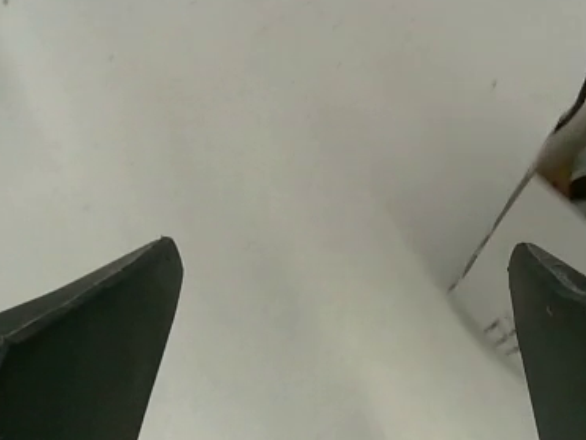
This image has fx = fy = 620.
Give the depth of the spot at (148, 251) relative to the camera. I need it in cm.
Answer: approximately 13.8 cm
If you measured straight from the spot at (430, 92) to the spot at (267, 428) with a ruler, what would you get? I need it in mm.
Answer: approximately 281 mm
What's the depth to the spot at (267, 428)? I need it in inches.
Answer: approximately 16.6 in
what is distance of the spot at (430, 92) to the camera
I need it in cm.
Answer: approximately 48.8 cm
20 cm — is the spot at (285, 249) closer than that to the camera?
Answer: nope
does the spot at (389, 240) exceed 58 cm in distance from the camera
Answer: nope
